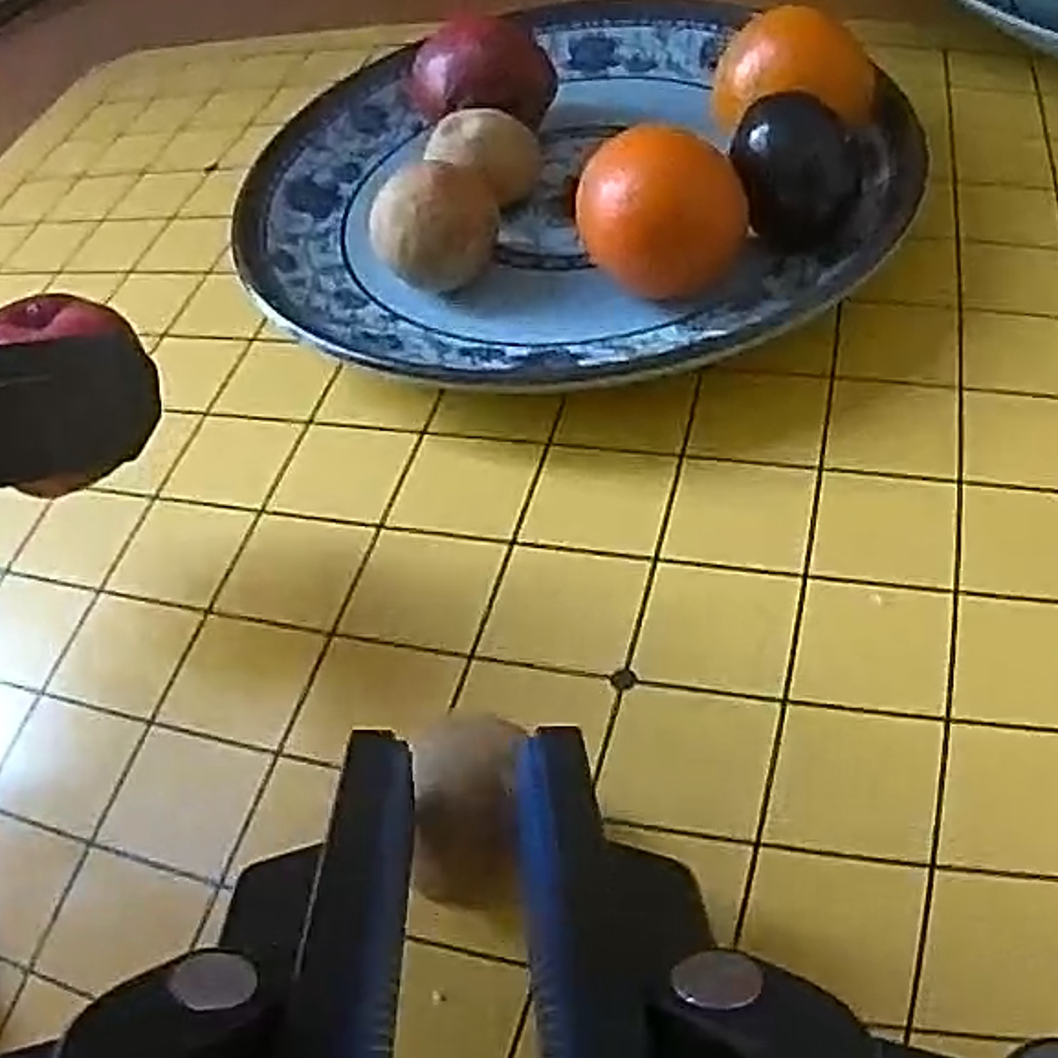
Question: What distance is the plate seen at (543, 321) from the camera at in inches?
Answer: 8 inches.

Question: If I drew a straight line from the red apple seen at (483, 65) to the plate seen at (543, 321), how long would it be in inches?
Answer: 3 inches.

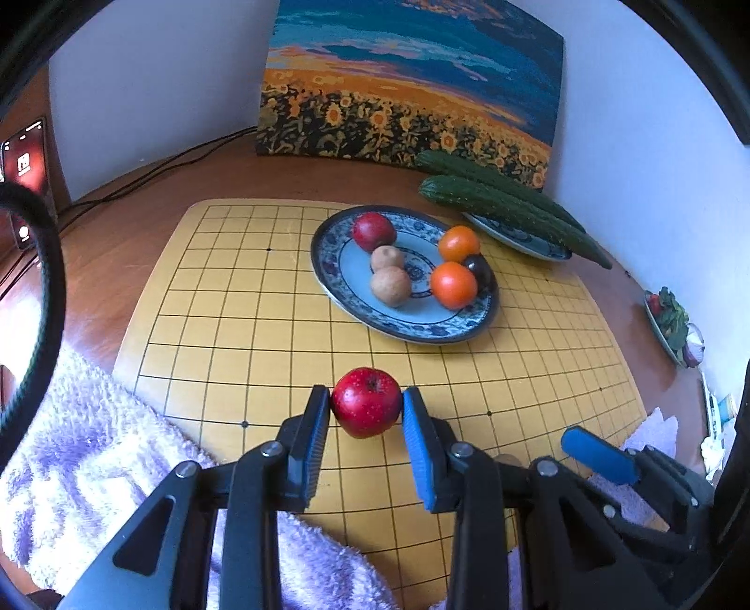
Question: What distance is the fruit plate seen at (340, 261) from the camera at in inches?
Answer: 8 inches.

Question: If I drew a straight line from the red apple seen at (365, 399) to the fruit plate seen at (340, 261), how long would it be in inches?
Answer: 5 inches.

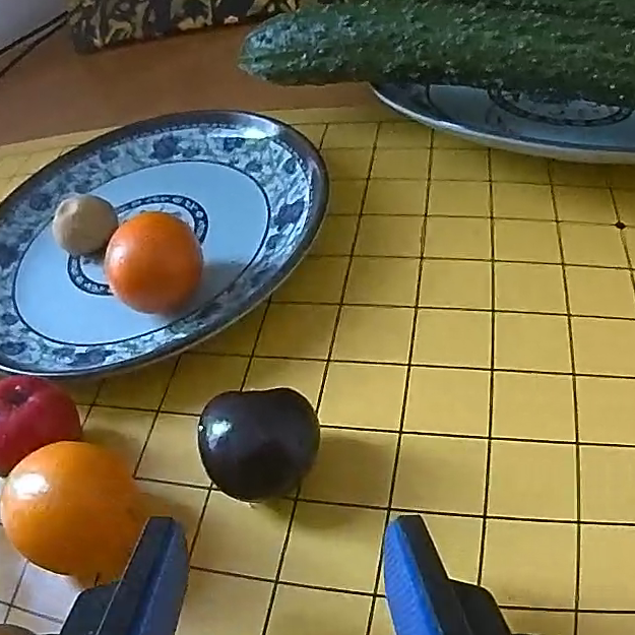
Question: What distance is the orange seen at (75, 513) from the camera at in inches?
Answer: 5 inches.

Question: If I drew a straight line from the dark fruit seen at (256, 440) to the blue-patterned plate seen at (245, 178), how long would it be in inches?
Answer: 5 inches.

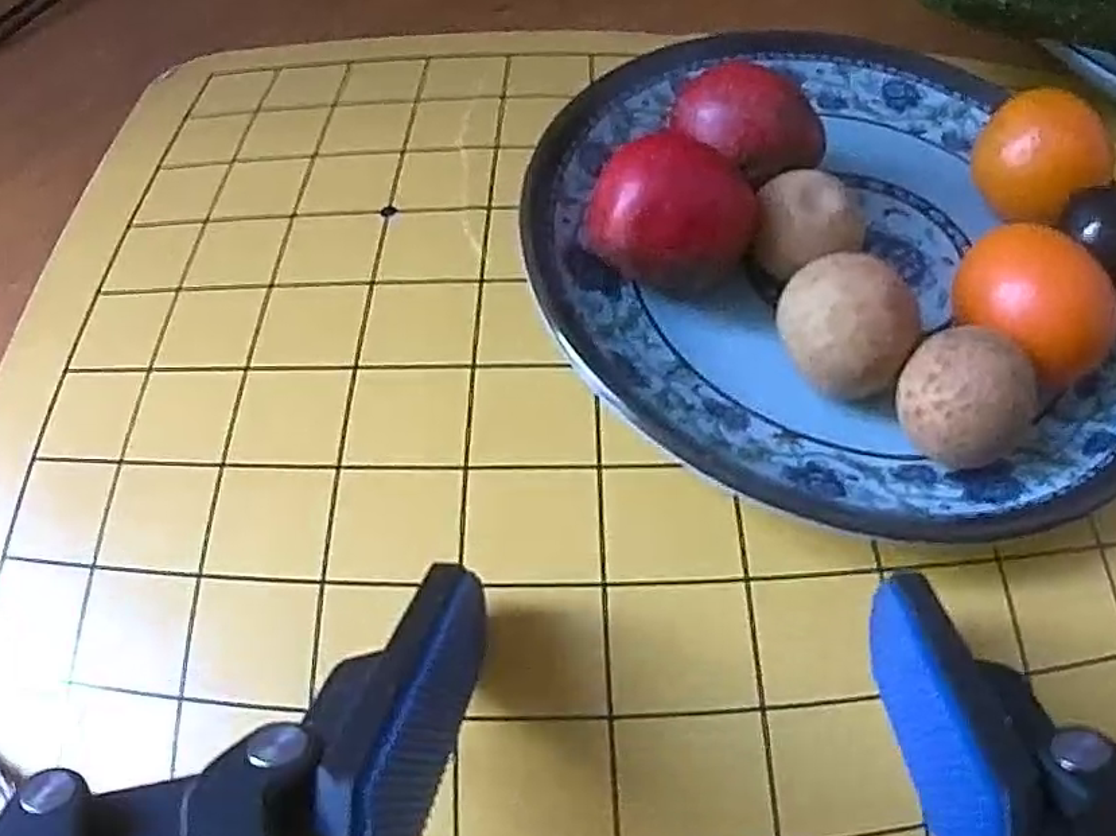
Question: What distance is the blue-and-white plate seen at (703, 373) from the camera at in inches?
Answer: 6 inches.

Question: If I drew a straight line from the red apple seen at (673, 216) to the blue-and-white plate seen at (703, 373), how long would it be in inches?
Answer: 1 inch.

